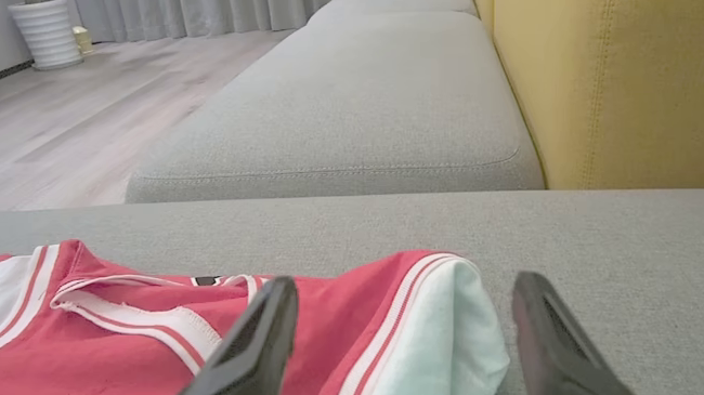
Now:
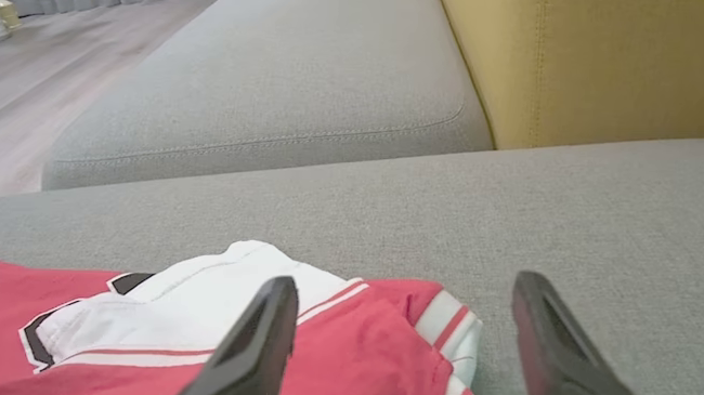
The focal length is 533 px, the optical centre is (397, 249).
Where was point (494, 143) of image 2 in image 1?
[546, 183]
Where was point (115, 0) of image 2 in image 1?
[181, 32]
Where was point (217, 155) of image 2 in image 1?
[288, 180]
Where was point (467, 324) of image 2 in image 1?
hidden
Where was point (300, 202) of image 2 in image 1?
[375, 226]
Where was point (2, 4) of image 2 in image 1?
[78, 31]
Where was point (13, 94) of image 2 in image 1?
[85, 115]
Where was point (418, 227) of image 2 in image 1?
[485, 254]
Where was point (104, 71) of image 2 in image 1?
[169, 98]
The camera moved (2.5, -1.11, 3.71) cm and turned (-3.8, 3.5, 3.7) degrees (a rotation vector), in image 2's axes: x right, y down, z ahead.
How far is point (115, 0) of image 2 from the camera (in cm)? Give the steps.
In image 1: (181, 32)
Lens distortion: small
Corrected for the turn = (181, 32) rotated by (3.8, -3.5, -3.7) degrees = (119, -1)
Shift in x = 119 − 115 = 4 px, too small to triangulate
Estimated depth ≈ 362.9 cm
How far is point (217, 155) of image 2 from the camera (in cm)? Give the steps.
In image 1: (288, 180)
Lens distortion: small
Corrected for the turn = (288, 180) rotated by (3.8, -3.5, -3.7) degrees = (247, 151)
Shift in x = 247 − 217 = 30 px
Pixels from centre = 247 − 397 = -150 px
Depth = (focal length × move right − pixels from centre × move ahead) / shift = (533 × 2.5 − (-150) × 3.71) / 30 = (1332.5 − (-556.5)) / 30 = 1889 / 30 = 63.0 cm
